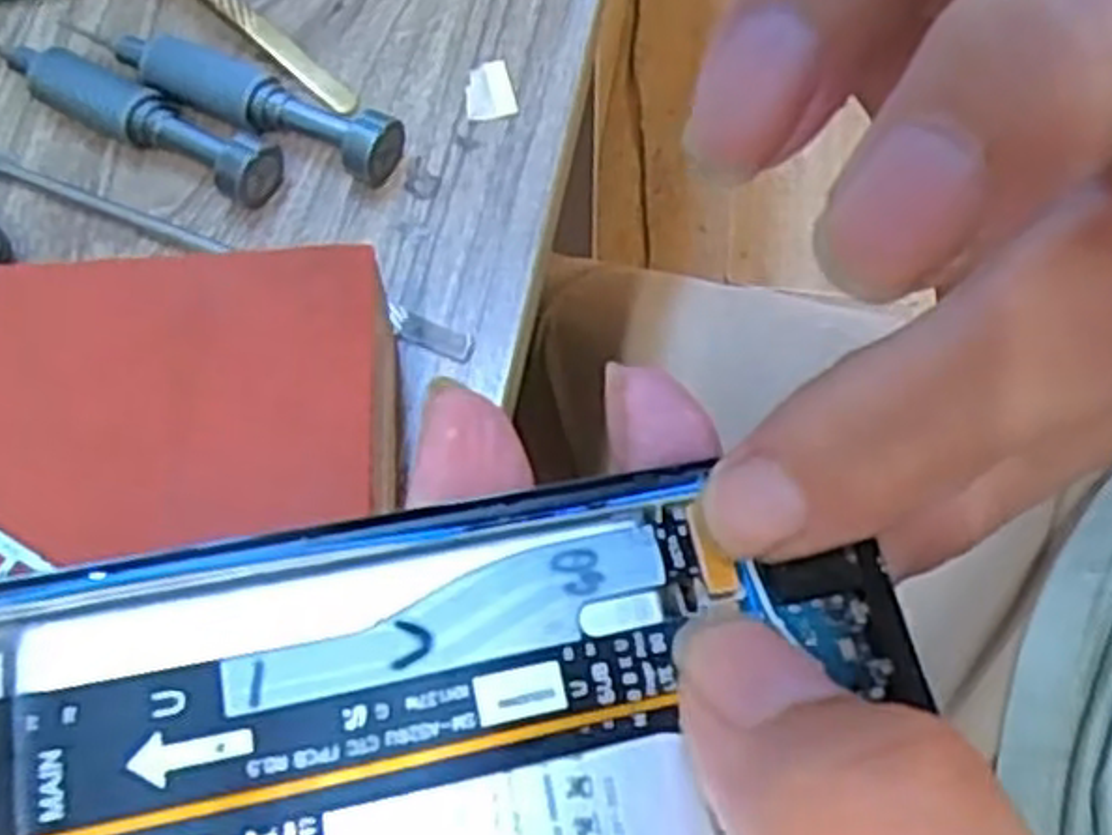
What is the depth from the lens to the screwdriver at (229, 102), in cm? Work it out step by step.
Opposite edges: (89, 35), (395, 170)
Real span across the line of sight: about 9.0 cm
Span in pixels = sqrt((395 - 89)^2 + (170 - 35)^2) = 334 px
Focal length: about 1160 px
Distance from the camera = focal length * real span / span in pixels = 1160 * 9.0 / 334 = 31.3 cm
